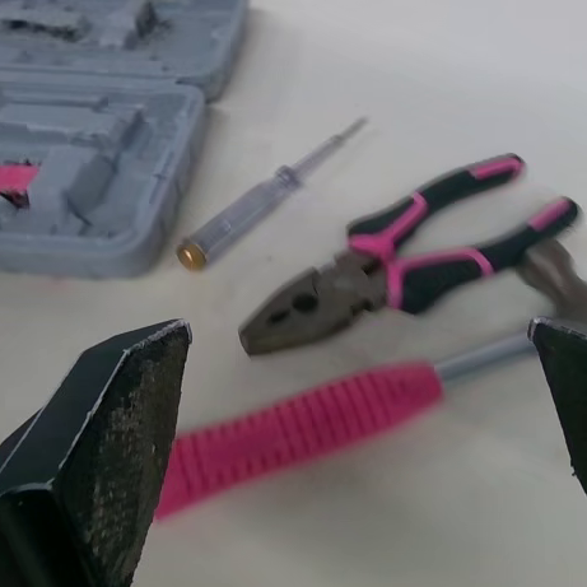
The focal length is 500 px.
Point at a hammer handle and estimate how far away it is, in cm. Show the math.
Location: (301, 434)
Edge pixels: (280, 401), (304, 463)
Apparent span = √((304 − 280)² + (463 − 401)²) = 66 px
Physical span ≈ 2.2 cm
Depth = focal length × physical span ÷ apparent span = 500 × 2.2 ÷ 66 = 16.7 cm
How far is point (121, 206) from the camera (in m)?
0.221
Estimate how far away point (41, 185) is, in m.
0.209
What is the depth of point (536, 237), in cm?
20.7
